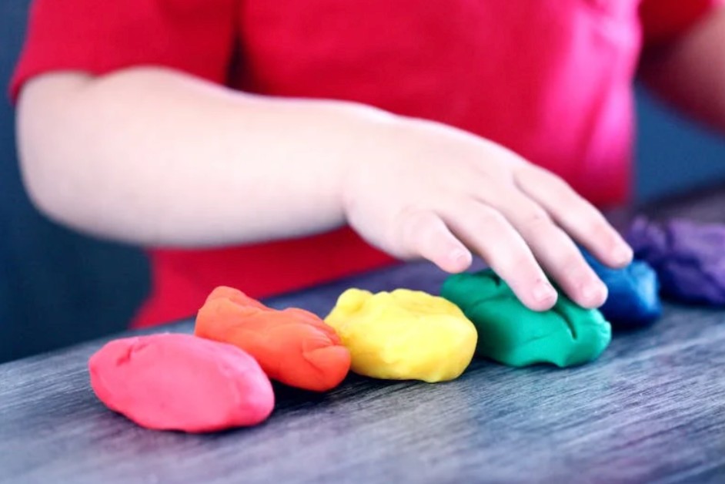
> I need the actual distance from the green play dough located at (x=526, y=325) to the purple play dough located at (x=700, y=262), not the on-screen one.
A. 0.062 m B. 0.121 m C. 0.086 m
B
> What's the camera depth reading for the green play dough located at (x=526, y=325)?
A. 0.709 m B. 1.381 m
A
> What distance is the yellow play dough located at (x=405, y=335) from the camera at?
A. 0.686 m B. 1.412 m C. 2.906 m D. 0.334 m
A
> I want to know how far the play dough located at (x=180, y=382) is from the yellow play dough located at (x=405, y=335).
A. 0.060 m B. 0.089 m C. 0.194 m D. 0.131 m
B
> Give me the depth of the purple play dough located at (x=700, y=262).
A. 1.198 m B. 0.797 m
B
